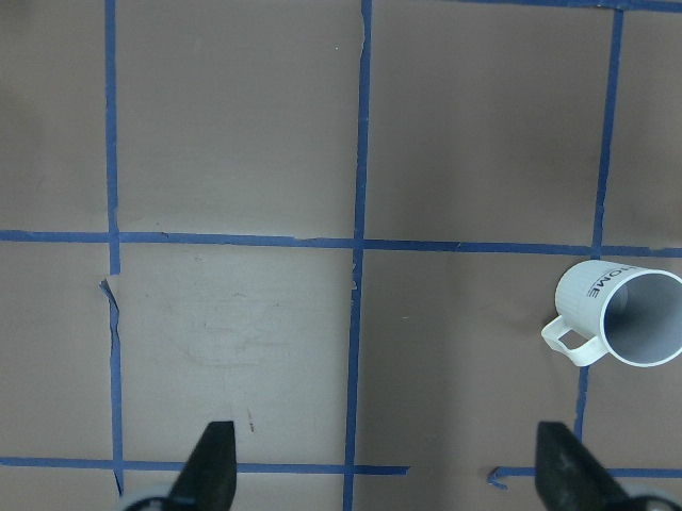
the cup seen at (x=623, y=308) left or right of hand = right
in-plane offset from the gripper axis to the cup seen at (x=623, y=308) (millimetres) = 268 to the right, 32 down
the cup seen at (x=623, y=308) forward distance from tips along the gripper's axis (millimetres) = 340
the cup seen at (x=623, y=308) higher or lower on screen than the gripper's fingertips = higher
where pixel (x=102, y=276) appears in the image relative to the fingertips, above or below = above
